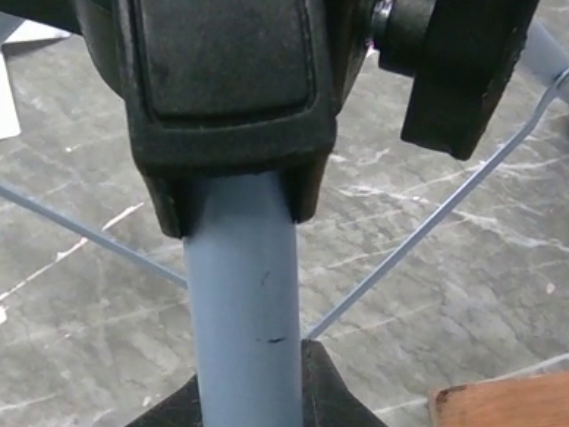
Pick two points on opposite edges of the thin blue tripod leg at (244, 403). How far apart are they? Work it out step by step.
True size ≈ 1.3 cm
Edges: (202, 406), (301, 400)
Size in the image = √((301 - 202)² + (406 - 400)²) = 99 px
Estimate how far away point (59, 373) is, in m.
0.288
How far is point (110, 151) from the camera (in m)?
0.331
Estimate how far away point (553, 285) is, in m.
0.312
